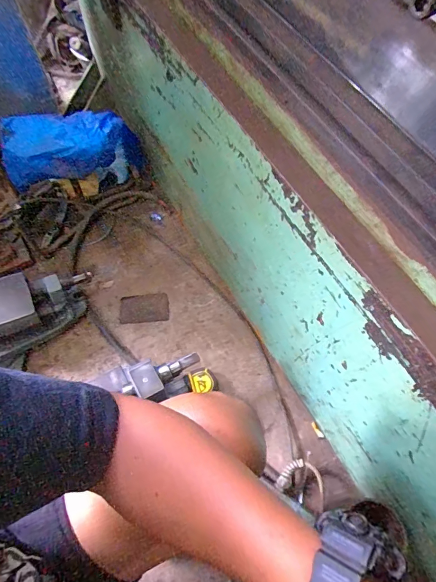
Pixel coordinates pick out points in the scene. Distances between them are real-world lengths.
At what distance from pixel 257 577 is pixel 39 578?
0.233 meters

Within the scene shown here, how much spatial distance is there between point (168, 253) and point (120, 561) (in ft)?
2.440

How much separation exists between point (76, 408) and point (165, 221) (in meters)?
0.812

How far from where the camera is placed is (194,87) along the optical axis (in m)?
0.577

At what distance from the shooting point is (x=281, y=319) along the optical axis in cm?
71.0

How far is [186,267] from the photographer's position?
1.000 meters

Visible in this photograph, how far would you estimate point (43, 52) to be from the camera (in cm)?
121.5

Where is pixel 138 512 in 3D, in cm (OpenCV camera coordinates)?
(-5.8, 16.0, 27.1)

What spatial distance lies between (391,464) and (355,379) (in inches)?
5.83

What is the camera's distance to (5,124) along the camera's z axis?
0.815 metres

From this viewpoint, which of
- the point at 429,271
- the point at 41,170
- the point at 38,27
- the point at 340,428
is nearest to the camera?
the point at 429,271

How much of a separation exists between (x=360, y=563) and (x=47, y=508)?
0.291 metres

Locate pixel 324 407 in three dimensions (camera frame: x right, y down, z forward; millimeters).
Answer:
(202, 221, 717)

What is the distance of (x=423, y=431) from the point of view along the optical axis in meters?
0.453

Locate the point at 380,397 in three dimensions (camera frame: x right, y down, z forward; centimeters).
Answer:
(21.9, 14.4, 51.0)

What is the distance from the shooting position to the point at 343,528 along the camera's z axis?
0.231 metres

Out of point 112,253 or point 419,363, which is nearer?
point 419,363

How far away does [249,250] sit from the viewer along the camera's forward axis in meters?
0.682

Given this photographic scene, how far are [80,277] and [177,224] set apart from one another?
12.56 inches

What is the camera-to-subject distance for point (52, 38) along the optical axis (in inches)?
45.77

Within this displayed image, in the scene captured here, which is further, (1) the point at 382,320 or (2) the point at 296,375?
(2) the point at 296,375

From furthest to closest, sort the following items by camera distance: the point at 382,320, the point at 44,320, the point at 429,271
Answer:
the point at 44,320 > the point at 382,320 > the point at 429,271

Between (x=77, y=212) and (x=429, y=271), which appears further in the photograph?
(x=77, y=212)
